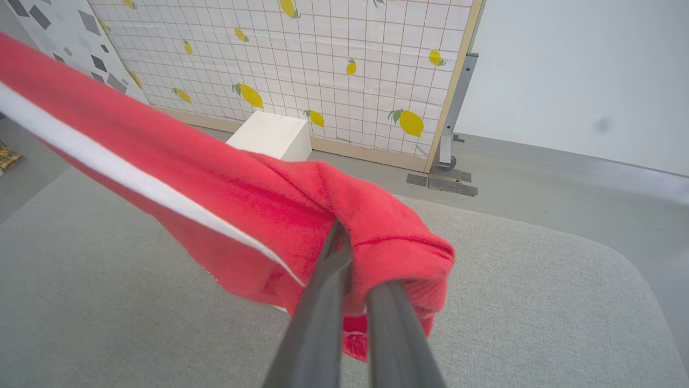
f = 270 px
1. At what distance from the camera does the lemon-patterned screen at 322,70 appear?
around 816 mm
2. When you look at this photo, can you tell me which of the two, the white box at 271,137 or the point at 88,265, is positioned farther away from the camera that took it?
the white box at 271,137
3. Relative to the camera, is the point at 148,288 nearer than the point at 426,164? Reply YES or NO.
YES
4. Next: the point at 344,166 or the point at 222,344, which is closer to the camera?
the point at 222,344
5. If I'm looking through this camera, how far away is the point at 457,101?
around 916 mm
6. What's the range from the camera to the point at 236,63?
around 890 mm
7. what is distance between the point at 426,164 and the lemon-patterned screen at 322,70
around 473 mm
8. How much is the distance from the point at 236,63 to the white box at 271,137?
around 272 mm
